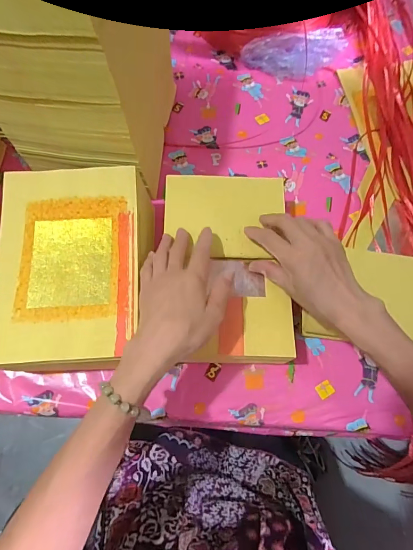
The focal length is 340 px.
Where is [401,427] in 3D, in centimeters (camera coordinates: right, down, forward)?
(23.9, 18.7, 42.2)

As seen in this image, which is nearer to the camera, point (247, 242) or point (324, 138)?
point (247, 242)

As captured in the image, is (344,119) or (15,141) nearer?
(15,141)

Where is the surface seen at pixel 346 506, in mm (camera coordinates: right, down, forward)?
(326, 540, 803)

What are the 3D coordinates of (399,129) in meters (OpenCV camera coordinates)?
(0.309, -0.233, 0.551)

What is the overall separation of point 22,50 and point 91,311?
10.16 inches

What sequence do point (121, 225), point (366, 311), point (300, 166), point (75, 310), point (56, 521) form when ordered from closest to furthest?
point (56, 521), point (366, 311), point (75, 310), point (121, 225), point (300, 166)

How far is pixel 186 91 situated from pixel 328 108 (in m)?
0.247

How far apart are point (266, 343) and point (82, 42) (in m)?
0.346

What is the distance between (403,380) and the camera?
1.054 feet

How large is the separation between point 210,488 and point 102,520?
0.489ft

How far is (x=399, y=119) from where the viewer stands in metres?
0.557

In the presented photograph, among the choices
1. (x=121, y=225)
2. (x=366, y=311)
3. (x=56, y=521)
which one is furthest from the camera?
(x=121, y=225)

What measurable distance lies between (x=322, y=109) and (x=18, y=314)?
566 millimetres

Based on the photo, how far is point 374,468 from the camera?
0.569 meters

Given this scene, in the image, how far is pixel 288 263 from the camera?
36.3 cm

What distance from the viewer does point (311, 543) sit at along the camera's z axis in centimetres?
43.0

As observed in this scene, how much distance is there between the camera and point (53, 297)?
376 mm

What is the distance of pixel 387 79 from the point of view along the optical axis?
56.4 cm

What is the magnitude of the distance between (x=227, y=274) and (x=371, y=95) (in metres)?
0.462

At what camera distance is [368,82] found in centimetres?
59.6

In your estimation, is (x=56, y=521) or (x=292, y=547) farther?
(x=292, y=547)

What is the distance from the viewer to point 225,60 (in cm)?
62.3
